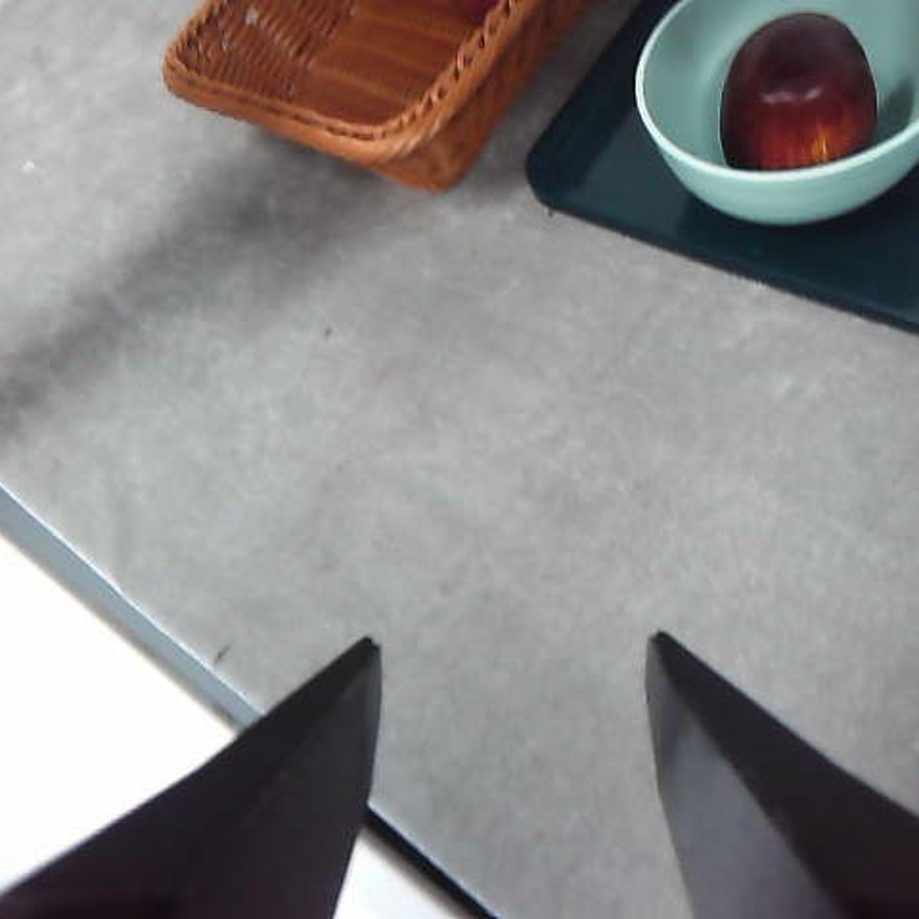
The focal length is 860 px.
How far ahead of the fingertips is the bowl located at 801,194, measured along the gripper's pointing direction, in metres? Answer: The bowl located at 801,194: 0.217 metres.
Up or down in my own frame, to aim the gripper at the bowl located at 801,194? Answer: For pointing at the bowl located at 801,194, the required vertical shift in the gripper's frame is up.
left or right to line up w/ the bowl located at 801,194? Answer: From what I can see, right.
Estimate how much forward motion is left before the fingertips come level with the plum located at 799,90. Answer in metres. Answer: 0.237 metres along the approach axis.
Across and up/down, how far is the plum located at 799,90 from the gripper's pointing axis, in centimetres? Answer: Move 10.5 centimetres to the right and 8.2 centimetres up.
